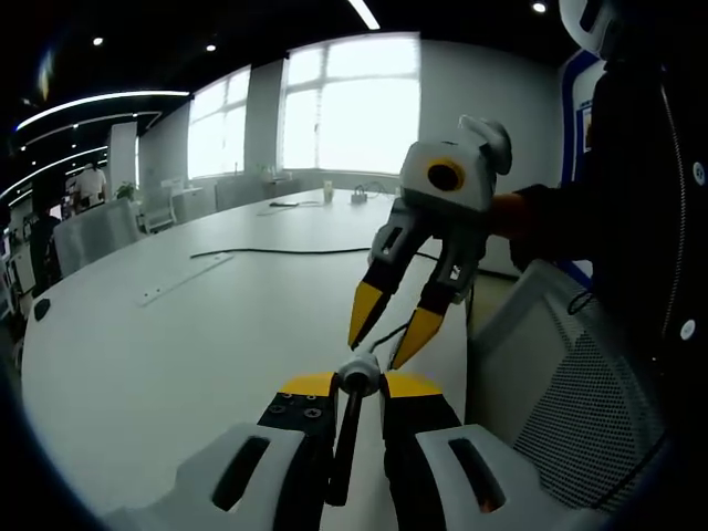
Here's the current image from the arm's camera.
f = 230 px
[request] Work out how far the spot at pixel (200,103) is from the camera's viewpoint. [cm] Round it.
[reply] 293 cm
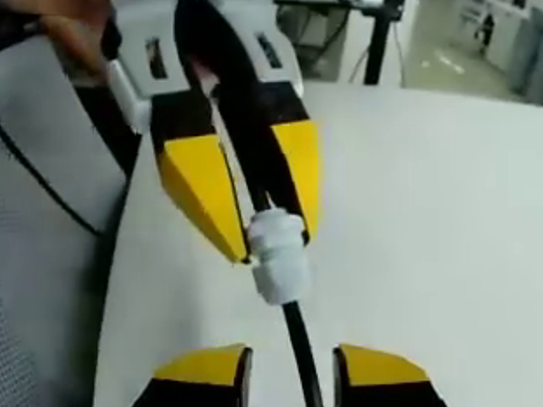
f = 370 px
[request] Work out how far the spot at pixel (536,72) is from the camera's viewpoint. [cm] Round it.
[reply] 262 cm
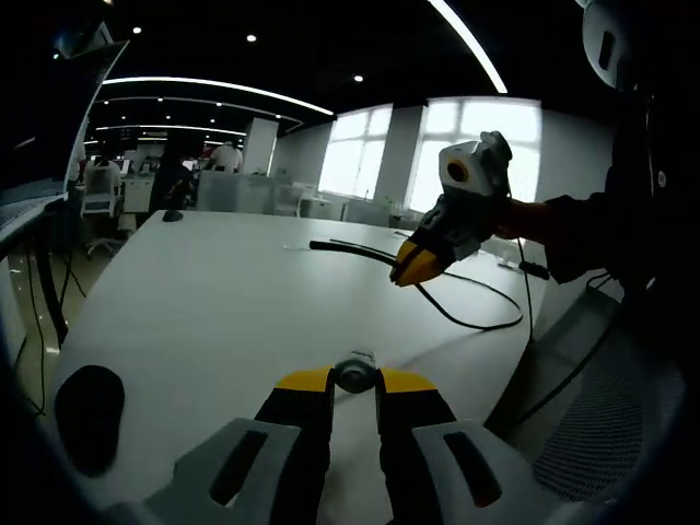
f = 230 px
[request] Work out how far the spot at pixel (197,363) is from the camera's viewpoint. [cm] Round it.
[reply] 18 cm
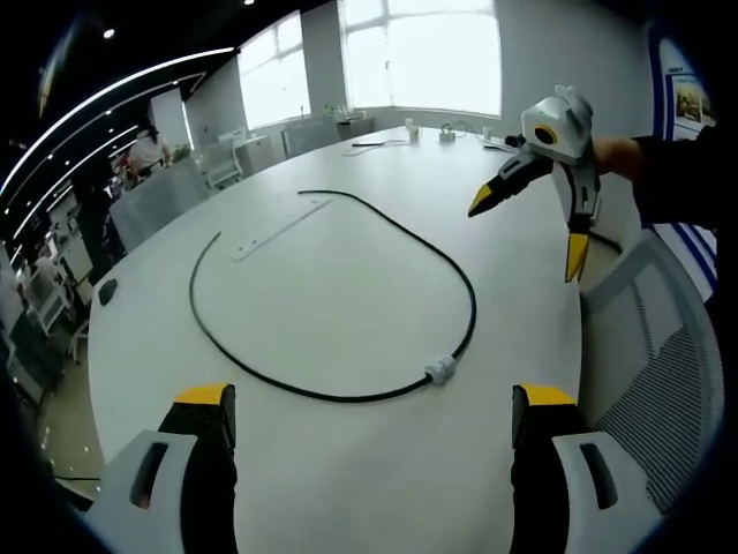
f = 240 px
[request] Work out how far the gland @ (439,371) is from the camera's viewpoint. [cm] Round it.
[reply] 23 cm
